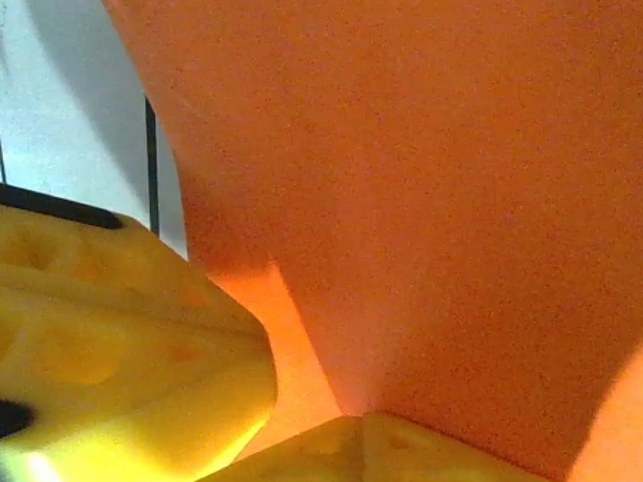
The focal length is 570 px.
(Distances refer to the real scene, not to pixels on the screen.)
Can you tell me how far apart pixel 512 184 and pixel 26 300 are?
0.218 ft

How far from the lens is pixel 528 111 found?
0.061 meters

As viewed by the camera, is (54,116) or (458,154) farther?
(54,116)

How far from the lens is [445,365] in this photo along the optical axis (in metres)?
0.079

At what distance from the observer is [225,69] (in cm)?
9.8

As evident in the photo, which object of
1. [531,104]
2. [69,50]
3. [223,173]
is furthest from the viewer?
[69,50]

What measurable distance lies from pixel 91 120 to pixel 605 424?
129 mm

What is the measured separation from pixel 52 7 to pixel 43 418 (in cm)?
11.7

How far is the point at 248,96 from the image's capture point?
95mm

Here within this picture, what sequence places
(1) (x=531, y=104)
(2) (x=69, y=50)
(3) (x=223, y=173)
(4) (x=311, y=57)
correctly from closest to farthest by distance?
1. (1) (x=531, y=104)
2. (4) (x=311, y=57)
3. (3) (x=223, y=173)
4. (2) (x=69, y=50)

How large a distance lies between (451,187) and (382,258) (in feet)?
0.057

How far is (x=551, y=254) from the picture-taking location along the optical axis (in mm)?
64

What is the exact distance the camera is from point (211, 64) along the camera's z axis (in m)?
0.100

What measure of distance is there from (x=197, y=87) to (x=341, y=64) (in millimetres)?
37

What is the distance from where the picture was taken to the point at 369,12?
73 mm

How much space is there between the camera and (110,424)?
69 mm

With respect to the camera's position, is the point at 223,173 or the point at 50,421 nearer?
the point at 50,421

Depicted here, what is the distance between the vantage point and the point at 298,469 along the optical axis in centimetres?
7.3

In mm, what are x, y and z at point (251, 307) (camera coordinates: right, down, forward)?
(-13, 13, 109)

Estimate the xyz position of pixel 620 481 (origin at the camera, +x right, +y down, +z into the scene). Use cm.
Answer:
(3.5, 2.8, 6.4)

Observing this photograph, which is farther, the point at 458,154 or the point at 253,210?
the point at 253,210

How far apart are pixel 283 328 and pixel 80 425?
0.042 meters

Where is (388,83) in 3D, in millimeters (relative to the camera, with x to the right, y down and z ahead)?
(9, -21, 74)
